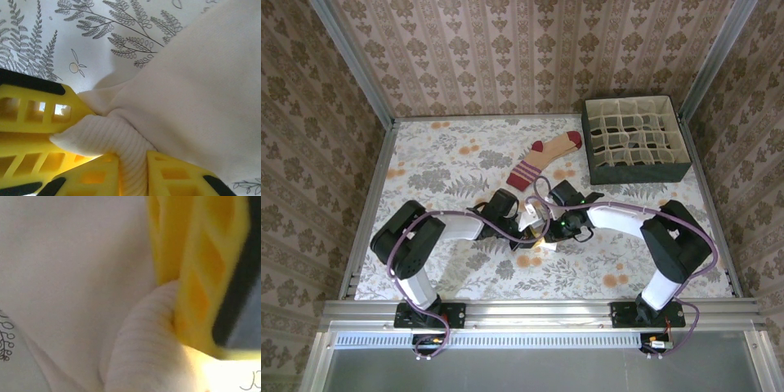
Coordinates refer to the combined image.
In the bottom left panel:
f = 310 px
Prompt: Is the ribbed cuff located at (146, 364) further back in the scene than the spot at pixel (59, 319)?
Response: nope

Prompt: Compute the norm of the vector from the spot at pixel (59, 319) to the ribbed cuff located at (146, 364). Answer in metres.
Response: 0.041 metres

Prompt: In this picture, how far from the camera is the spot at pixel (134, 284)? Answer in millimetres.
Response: 116 millimetres

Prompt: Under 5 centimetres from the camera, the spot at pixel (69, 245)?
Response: nope

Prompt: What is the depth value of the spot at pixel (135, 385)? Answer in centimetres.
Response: 7.6 centimetres

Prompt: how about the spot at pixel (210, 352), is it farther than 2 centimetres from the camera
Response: yep

